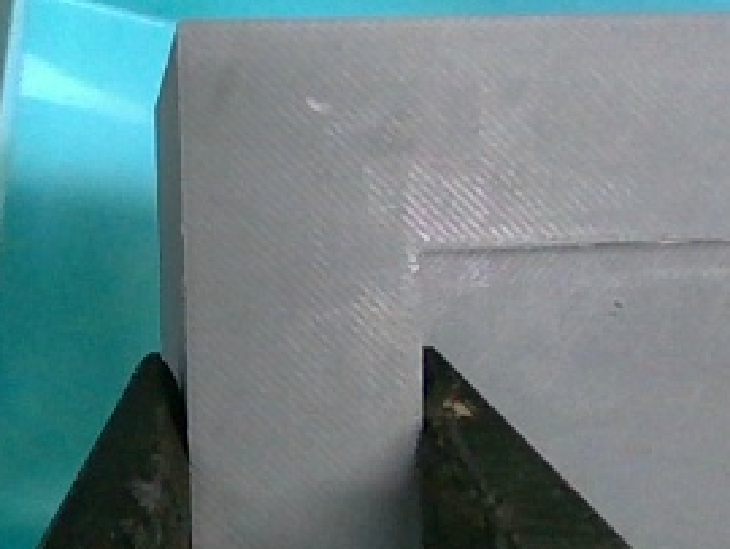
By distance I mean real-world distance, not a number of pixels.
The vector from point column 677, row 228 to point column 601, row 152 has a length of 1.0 cm.
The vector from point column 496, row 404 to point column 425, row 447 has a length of 2.2 cm.
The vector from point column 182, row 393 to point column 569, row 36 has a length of 4.6 cm.
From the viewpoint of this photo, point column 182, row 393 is 9.1 cm away.
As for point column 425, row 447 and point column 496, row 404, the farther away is point column 496, row 404.
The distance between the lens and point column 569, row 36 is 9.7 cm.
